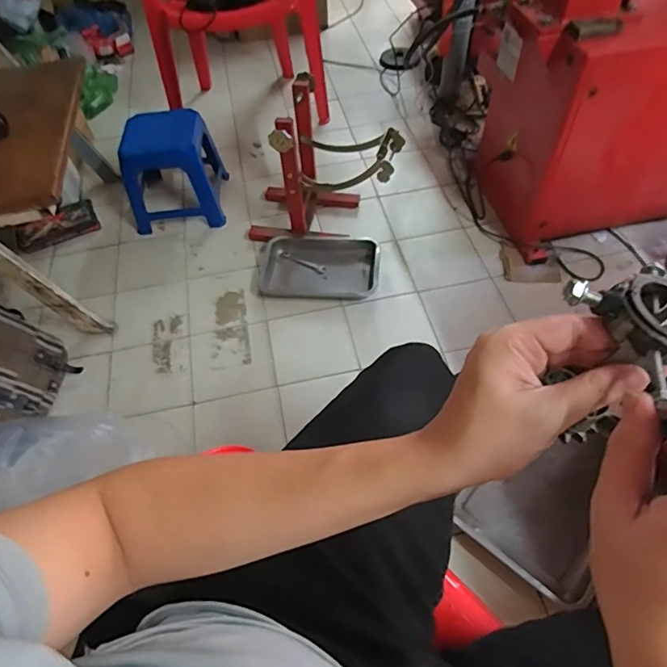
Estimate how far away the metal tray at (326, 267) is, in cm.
135.1
